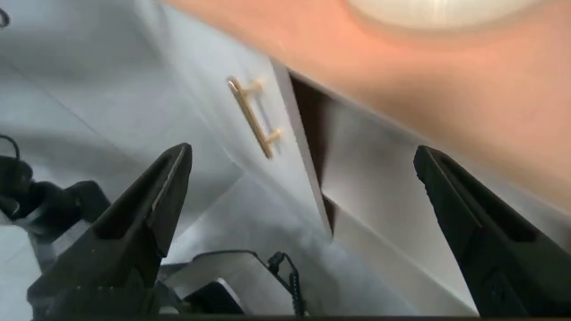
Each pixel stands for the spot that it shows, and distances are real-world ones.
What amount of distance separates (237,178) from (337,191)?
2.074ft

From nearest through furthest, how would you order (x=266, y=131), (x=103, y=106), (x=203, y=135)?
(x=266, y=131), (x=103, y=106), (x=203, y=135)

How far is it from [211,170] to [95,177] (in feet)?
1.142

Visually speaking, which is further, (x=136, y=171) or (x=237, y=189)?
(x=237, y=189)

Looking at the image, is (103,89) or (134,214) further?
(103,89)

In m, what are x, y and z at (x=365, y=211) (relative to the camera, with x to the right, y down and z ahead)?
(0.135, 0.086, 0.499)

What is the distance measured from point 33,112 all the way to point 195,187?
1.629 feet

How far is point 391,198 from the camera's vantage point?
1.618 ft

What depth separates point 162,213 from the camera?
9.1cm

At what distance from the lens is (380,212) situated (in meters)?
0.489

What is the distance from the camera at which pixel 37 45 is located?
0.502 meters

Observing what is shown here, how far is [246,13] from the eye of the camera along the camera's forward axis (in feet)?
0.773

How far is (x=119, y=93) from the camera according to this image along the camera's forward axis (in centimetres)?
64.4

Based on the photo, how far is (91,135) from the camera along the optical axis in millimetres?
655

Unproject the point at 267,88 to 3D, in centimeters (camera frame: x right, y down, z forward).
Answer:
(-2.1, -8.4, 34.4)

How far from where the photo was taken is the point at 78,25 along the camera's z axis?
51.9cm

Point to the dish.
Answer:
[437,10]

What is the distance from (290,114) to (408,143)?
27.2cm
